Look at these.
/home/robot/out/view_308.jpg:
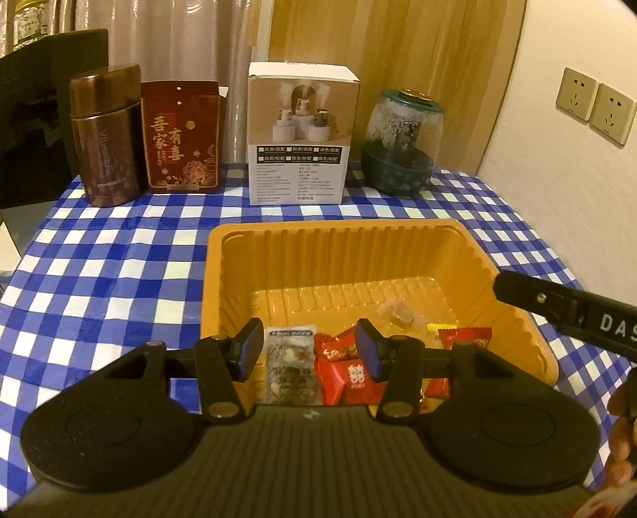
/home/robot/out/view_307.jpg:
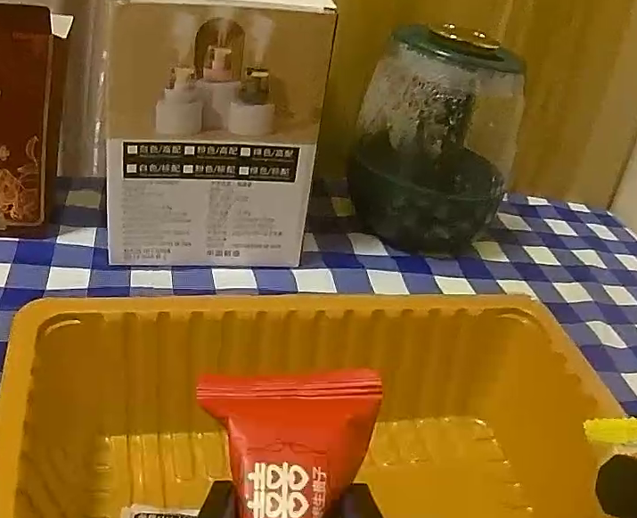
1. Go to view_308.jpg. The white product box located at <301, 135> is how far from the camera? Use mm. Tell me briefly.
Maybe 353 mm.
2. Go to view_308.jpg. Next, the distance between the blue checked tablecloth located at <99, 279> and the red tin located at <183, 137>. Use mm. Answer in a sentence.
That's roughly 210 mm.
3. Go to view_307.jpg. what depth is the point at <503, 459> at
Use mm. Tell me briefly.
Roughly 339 mm.
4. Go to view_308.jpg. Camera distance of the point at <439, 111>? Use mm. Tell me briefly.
Close to 382 mm.
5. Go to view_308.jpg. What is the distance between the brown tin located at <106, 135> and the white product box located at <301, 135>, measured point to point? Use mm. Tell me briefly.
About 263 mm.
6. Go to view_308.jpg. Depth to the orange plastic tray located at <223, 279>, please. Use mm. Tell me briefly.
Around 231 mm.
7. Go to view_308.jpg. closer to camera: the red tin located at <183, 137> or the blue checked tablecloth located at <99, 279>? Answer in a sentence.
It's the blue checked tablecloth.
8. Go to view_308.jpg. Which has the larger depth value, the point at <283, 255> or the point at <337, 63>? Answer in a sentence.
I'd go with the point at <337, 63>.
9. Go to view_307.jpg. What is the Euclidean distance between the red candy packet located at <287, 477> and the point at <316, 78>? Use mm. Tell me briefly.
Roughly 300 mm.
